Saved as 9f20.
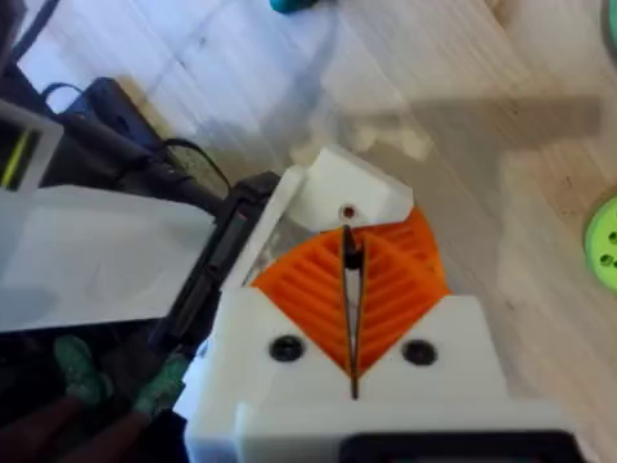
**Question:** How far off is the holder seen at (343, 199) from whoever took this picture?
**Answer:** 22.8 centimeters.

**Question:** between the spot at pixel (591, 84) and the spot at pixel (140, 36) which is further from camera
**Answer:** The spot at pixel (140, 36).

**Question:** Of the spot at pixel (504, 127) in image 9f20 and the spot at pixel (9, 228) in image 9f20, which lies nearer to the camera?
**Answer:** The spot at pixel (9, 228) in image 9f20.

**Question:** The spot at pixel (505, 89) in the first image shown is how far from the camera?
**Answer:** 35.9 centimeters.

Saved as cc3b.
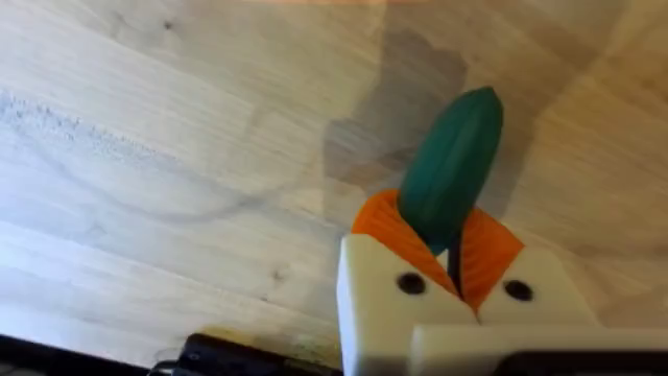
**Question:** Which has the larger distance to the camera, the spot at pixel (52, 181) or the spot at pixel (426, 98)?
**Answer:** The spot at pixel (52, 181).

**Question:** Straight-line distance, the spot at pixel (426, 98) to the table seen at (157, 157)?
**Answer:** 14.4 centimeters.

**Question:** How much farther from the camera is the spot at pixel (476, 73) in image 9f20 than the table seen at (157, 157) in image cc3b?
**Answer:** 15.7 centimeters.

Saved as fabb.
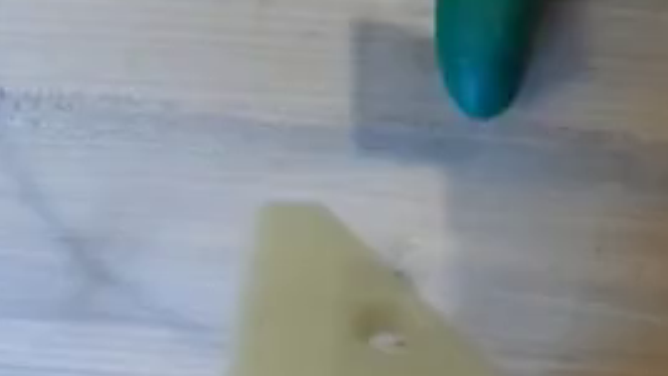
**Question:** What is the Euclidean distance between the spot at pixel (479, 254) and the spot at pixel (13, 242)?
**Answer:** 17.4 centimeters.

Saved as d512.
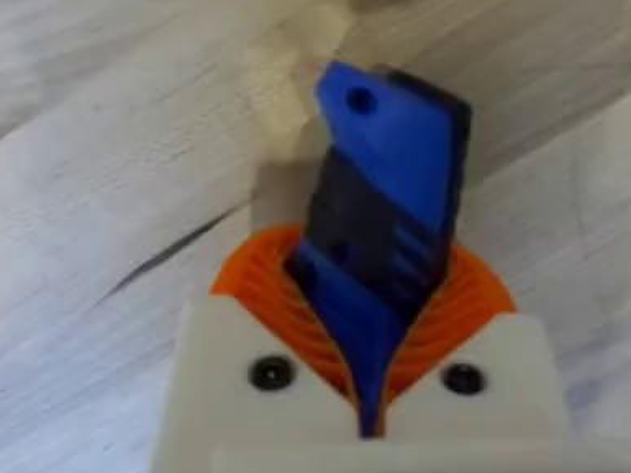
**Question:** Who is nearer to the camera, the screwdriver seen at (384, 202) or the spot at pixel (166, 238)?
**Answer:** The screwdriver seen at (384, 202).

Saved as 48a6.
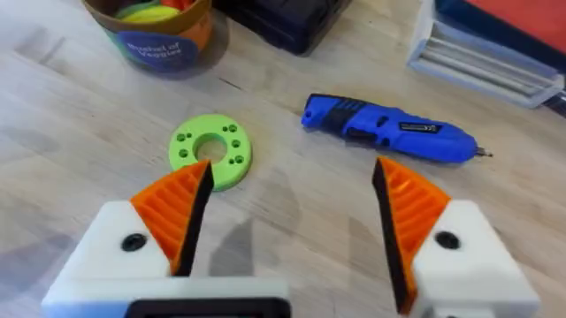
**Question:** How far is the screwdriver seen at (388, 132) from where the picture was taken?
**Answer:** 36.4 centimeters.

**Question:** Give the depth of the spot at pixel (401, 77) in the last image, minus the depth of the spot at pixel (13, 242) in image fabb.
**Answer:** 7.9 centimeters.

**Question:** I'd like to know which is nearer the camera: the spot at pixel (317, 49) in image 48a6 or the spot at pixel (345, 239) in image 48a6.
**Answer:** The spot at pixel (345, 239) in image 48a6.

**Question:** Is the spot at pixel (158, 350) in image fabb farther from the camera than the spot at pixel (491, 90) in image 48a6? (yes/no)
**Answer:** No.

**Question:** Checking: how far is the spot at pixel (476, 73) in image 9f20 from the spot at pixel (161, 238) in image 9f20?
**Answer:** 27.7 centimeters.

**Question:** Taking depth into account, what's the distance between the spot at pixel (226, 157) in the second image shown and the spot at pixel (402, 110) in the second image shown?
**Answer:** 9.6 centimeters.

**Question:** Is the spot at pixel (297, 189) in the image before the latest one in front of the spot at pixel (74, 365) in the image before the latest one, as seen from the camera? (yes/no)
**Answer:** Yes.

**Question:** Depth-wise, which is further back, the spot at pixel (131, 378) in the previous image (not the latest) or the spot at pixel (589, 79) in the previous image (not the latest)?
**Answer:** The spot at pixel (131, 378) in the previous image (not the latest).

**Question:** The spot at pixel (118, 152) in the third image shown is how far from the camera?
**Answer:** 34.6 centimeters.

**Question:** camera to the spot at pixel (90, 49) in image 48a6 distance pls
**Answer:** 40.9 centimeters.

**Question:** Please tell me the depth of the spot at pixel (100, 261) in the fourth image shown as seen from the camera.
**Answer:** 21.4 centimeters.

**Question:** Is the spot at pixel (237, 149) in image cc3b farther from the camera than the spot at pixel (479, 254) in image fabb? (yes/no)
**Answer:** No.

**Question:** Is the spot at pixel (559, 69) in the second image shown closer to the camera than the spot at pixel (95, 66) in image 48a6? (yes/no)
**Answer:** Yes.

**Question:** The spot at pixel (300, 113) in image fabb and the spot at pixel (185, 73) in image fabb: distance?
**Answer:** 4.3 centimeters.

